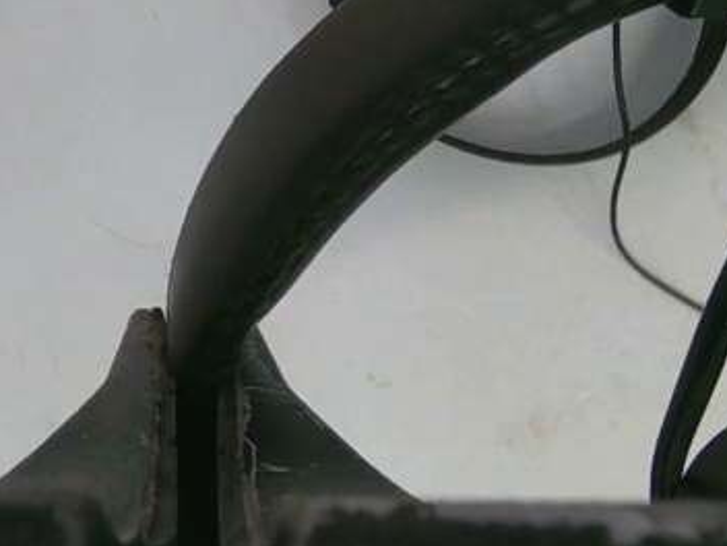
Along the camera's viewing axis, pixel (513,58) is 10 cm out.
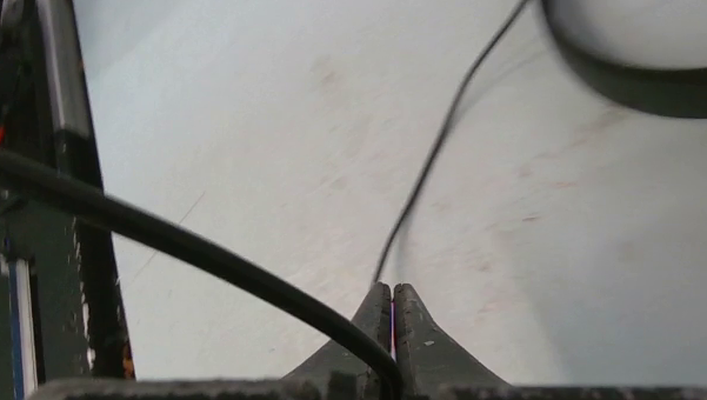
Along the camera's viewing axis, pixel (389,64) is 26 cm out.
